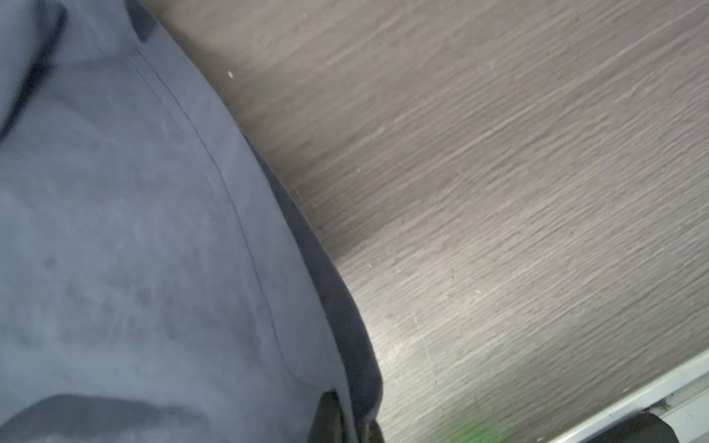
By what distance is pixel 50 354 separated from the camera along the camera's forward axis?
0.560 feet

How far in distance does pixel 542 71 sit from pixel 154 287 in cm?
20.7

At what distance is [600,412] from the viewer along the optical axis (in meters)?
0.19

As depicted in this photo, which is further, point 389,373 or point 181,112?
point 389,373

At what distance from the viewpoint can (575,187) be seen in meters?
0.18

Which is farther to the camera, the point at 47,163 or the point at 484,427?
the point at 484,427

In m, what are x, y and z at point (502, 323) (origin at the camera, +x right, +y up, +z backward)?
(0.079, -0.051, -0.187)

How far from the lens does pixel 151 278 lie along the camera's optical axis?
0.549 feet

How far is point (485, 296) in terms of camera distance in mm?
186

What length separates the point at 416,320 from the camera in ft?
0.62

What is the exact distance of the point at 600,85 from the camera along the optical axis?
17.3cm

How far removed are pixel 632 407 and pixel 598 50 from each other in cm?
17.7

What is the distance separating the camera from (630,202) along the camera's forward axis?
0.18 m

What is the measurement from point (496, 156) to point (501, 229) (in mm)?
35

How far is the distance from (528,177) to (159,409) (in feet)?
0.67

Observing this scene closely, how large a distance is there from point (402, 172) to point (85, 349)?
6.46 inches

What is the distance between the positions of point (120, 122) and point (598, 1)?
23.1 centimetres

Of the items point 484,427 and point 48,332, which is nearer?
point 48,332

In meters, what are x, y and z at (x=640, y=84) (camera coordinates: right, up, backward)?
(0.142, 0.064, -0.172)

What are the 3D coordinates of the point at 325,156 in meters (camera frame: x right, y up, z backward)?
(-0.014, 0.030, -0.183)

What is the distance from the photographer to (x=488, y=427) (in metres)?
0.19
